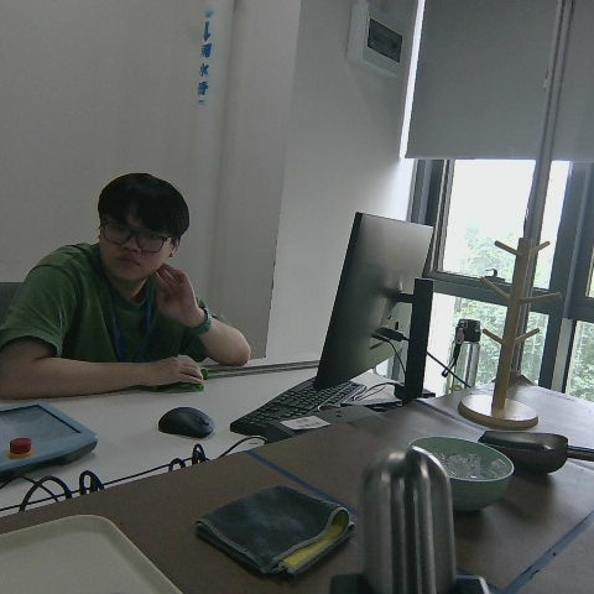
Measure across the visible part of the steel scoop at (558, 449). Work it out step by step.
Actual span ≈ 5.4 cm
Endpoints: (557, 469), (559, 434)
Apparent span = √((559 - 557)² + (469 - 434)²) = 35 px
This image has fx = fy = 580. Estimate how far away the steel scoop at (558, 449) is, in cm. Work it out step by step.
Depth = focal length · actual span / apparent span = 580 · 5.4 / 35 = 89.5 cm
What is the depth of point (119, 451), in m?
0.973
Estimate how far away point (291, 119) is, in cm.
228.9
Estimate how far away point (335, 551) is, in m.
0.583
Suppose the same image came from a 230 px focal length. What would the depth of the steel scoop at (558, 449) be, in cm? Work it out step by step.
Depth = focal length · actual span / apparent span = 230 · 5.4 / 35 = 35.5 cm
